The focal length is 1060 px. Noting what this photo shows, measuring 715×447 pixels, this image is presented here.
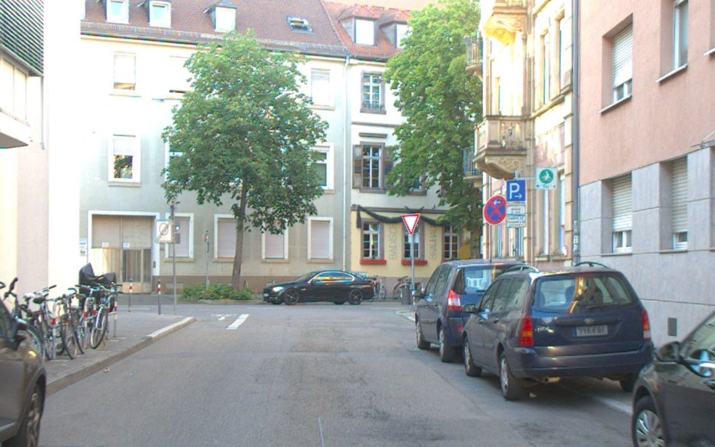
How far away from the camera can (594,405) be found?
478 inches

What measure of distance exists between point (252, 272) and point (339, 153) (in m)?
7.61

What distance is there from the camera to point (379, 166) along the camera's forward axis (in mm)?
57175

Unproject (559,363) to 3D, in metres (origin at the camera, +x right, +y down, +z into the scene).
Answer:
(2.28, 1.51, 12.00)

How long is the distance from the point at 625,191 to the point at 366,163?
37.2m

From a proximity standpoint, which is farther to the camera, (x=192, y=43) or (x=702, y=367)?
(x=192, y=43)

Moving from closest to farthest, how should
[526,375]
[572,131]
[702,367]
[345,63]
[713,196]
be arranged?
[702,367] → [526,375] → [713,196] → [572,131] → [345,63]

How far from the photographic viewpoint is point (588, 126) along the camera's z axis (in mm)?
22563

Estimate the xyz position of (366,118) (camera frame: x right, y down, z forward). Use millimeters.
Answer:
(461, -5282, 56726)

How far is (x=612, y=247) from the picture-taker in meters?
21.4

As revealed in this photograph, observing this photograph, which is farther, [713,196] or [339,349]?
[339,349]

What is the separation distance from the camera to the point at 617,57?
69.5 feet

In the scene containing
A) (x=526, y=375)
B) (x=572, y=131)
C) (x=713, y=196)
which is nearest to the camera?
(x=526, y=375)

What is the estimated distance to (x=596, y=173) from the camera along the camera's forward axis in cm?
2188

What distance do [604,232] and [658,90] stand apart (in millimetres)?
4002

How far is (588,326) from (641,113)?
7841mm

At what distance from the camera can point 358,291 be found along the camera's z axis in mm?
45871

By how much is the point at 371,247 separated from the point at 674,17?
129 ft

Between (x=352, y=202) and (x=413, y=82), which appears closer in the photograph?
(x=413, y=82)

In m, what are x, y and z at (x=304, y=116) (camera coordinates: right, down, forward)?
(-2.37, -4.56, 47.75)

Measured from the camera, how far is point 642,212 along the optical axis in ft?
62.1

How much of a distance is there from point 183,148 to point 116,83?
7798 millimetres

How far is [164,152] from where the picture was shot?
5193 centimetres
